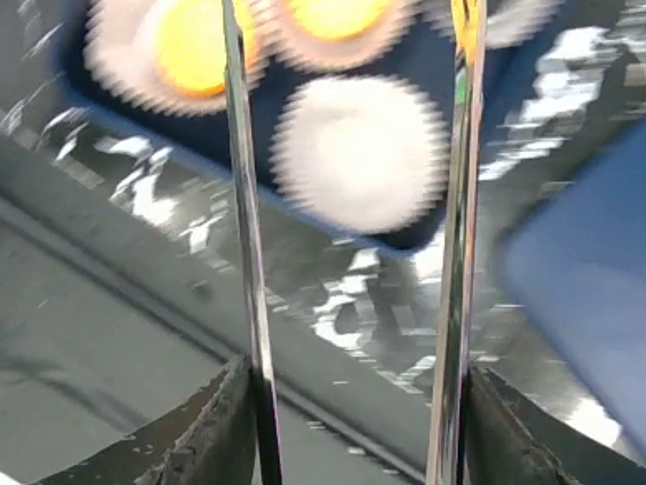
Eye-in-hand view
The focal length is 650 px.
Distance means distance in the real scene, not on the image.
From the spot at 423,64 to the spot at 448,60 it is 13 mm.
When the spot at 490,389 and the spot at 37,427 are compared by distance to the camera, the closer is the spot at 490,389.
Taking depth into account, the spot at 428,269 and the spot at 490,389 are 218 mm apart.
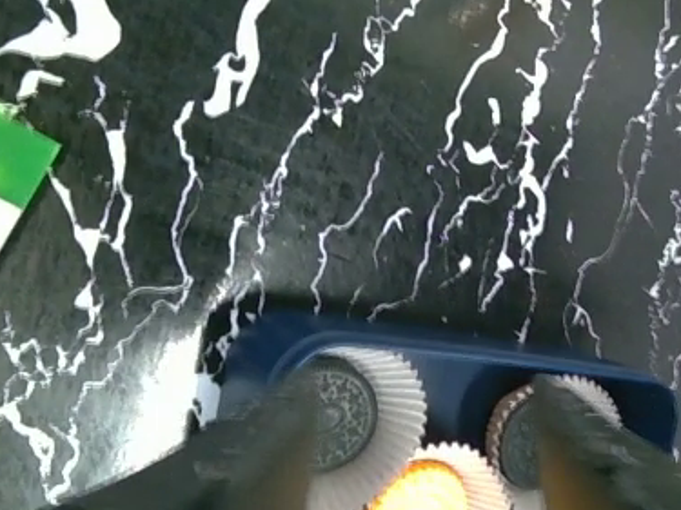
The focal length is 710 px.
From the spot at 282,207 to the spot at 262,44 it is 60 mm.
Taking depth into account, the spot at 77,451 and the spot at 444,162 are 179 mm apart.
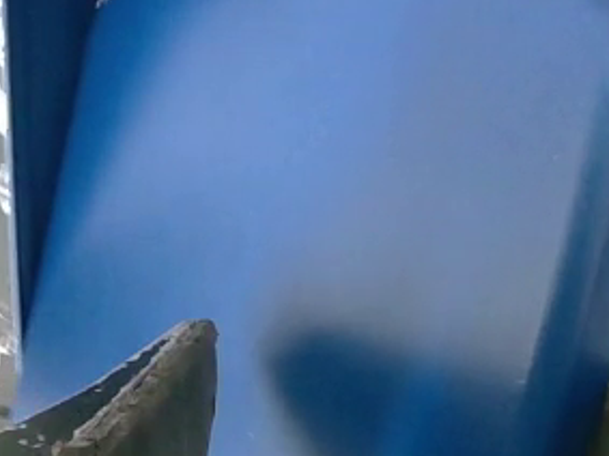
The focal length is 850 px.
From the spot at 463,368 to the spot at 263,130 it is 68 mm.
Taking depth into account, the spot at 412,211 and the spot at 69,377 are 121 mm apart.
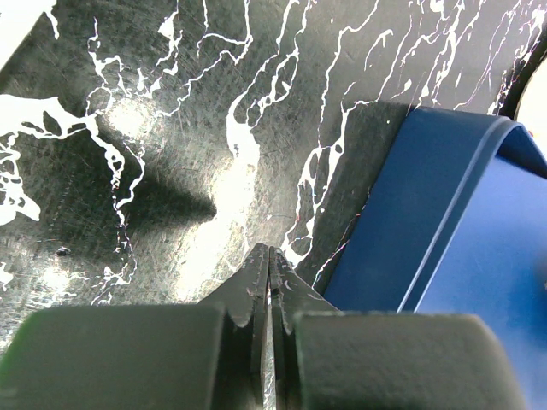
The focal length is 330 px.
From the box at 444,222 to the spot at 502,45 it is 177 mm.
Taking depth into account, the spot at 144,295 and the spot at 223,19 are 124 mm apart.
